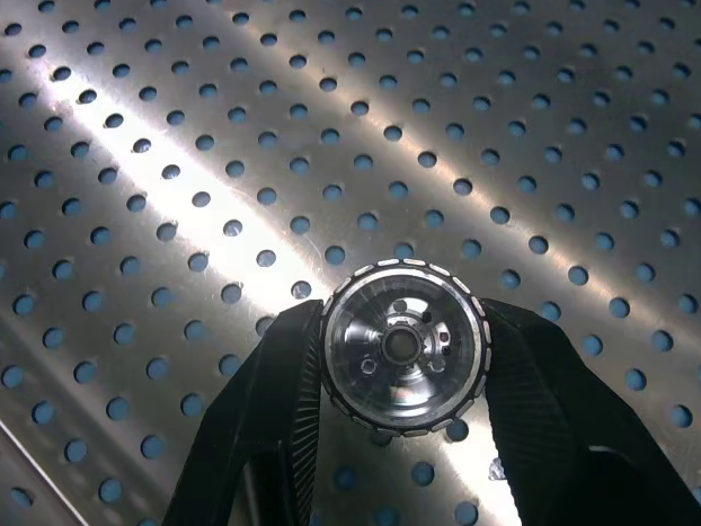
Between the surface at (395, 416) and the surface at (170, 284), what's closest to the camera?
the surface at (395, 416)
Between the surface at (138, 154) and the surface at (569, 392), what's closest to the camera?
the surface at (569, 392)
Between the surface at (156, 482) and the surface at (543, 411), what's closest to the camera?
the surface at (543, 411)
How far into the scene is the surface at (296, 284), counting from the camera?
6.2 inches
In three-dimensional space, how far apart are the surface at (156, 482) and the surface at (138, 154)?
4.7 inches
